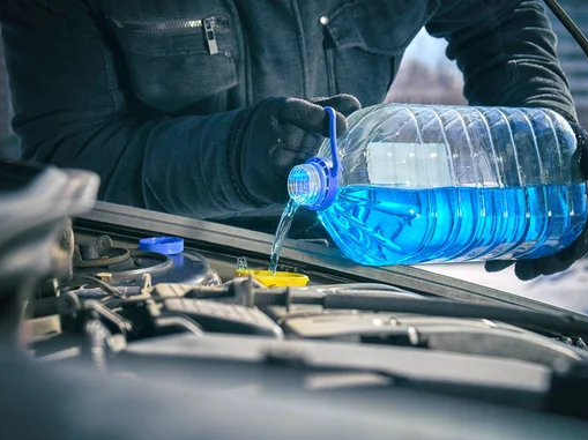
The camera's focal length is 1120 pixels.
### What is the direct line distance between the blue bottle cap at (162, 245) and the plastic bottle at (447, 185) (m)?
0.38

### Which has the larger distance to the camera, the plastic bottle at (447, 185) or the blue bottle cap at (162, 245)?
plastic bottle

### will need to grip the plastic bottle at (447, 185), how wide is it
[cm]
18

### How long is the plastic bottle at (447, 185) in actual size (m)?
0.34

